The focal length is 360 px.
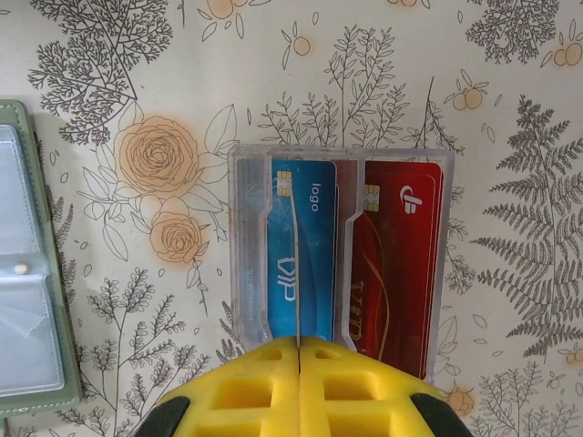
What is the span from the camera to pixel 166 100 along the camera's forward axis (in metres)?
0.170

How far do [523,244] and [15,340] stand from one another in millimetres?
278

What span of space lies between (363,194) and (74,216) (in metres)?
0.142

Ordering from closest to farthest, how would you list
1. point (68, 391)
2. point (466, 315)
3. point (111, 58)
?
1. point (111, 58)
2. point (68, 391)
3. point (466, 315)

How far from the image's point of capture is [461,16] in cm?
17.8

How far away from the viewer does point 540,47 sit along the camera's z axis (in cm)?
18.6

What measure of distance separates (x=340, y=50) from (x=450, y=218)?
0.108 metres

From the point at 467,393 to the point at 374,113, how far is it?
182 millimetres

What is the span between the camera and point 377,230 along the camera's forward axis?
0.143 metres

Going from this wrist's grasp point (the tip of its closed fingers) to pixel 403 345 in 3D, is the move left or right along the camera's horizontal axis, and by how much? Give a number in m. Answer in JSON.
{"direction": "right", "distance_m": 0.042}

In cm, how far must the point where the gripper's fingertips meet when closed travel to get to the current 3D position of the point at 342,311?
5.3

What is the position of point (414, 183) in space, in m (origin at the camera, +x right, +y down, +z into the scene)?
(0.044, -0.013, 0.131)

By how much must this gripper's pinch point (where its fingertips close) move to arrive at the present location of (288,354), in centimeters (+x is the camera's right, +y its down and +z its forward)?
(-0.3, -0.5, -1.4)

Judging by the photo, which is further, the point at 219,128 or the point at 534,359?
the point at 534,359

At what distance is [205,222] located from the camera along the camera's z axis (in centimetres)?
18.3

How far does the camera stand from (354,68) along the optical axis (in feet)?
0.582

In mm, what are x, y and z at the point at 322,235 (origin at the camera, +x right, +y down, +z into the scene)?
(11, 7, 139)

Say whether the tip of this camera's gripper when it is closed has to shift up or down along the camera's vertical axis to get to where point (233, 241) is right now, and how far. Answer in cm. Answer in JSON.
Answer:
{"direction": "up", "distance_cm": 2.3}

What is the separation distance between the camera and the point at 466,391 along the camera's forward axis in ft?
0.724

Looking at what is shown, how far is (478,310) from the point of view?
0.211 meters

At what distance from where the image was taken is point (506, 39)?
0.183 m

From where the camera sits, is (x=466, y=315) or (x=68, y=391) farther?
(x=466, y=315)

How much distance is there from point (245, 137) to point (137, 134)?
0.052 m

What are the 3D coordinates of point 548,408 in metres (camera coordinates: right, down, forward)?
(0.167, 0.124, 0.230)

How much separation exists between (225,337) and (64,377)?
0.085m

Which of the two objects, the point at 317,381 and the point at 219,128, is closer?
the point at 317,381

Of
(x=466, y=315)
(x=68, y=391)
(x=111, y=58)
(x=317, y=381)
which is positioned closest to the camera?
(x=317, y=381)
